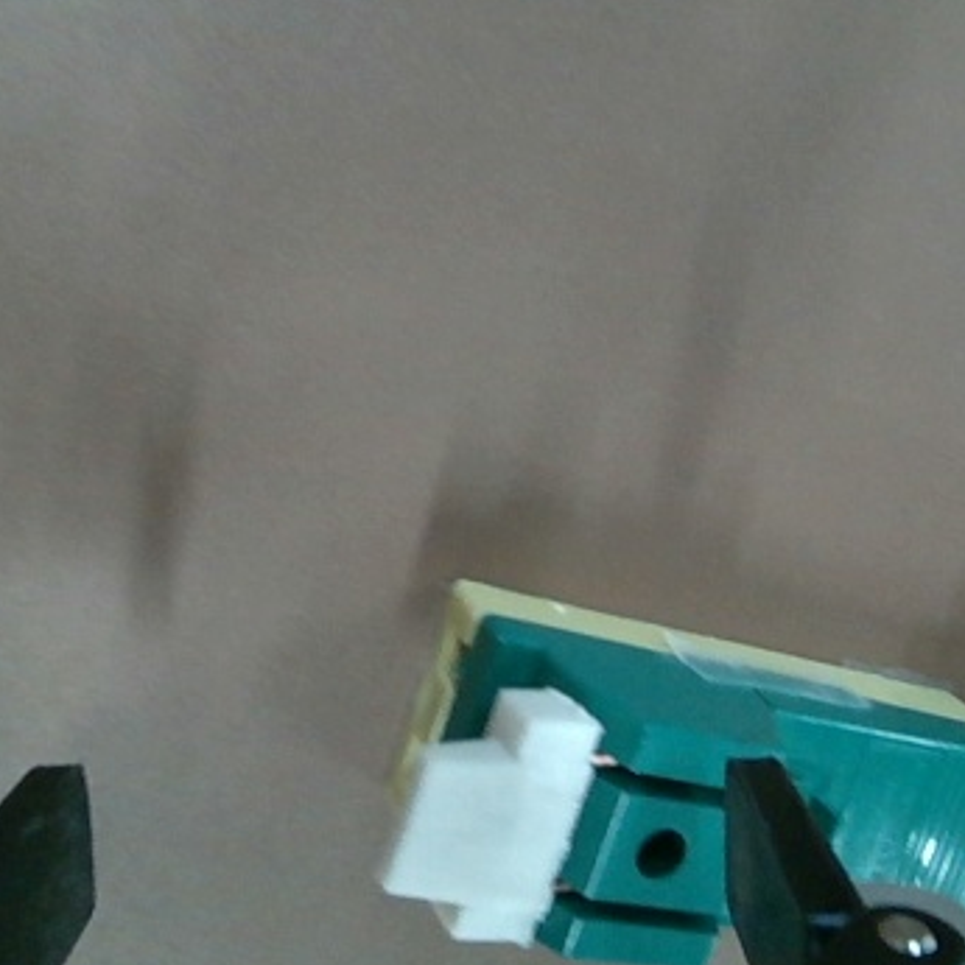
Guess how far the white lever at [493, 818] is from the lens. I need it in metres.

approximately 0.161 metres

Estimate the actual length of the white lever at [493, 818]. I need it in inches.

approximately 1.6 inches

